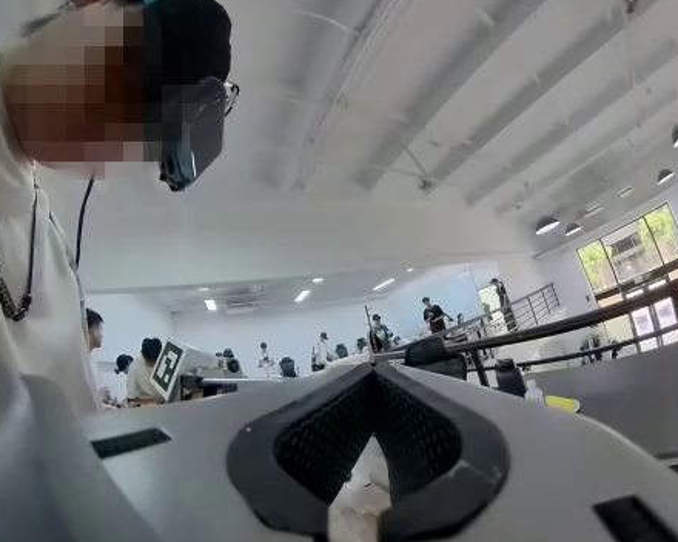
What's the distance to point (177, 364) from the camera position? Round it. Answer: Its depth is about 9 inches.
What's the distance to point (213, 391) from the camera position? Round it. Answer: Its depth is about 9 inches.
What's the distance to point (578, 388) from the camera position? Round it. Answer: Its depth is about 12 inches.
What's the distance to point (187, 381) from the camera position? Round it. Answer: Its depth is about 9 inches.
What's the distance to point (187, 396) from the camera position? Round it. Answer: Its depth is about 8 inches.
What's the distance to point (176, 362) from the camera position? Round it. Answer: Its depth is about 9 inches.
